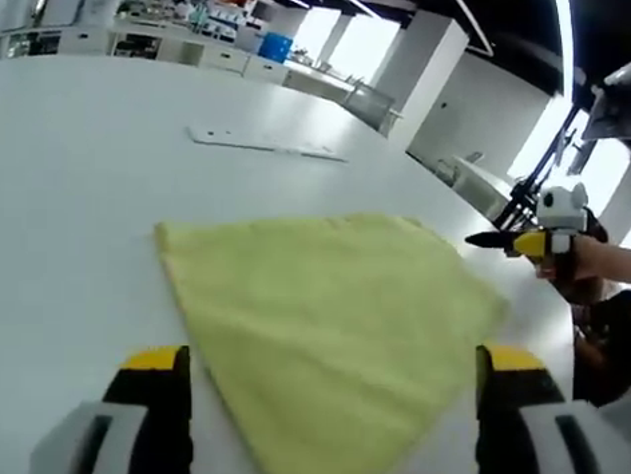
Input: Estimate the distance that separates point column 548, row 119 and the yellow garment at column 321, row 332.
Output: approximately 204.0 inches
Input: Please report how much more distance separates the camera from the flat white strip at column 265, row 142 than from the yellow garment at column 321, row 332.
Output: approximately 9.2 inches
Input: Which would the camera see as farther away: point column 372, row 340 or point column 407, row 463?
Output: point column 372, row 340
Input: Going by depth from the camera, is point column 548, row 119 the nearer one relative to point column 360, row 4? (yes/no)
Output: yes
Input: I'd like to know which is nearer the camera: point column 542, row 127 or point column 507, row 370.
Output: point column 507, row 370
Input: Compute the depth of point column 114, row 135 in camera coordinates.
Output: approximately 10.3 inches
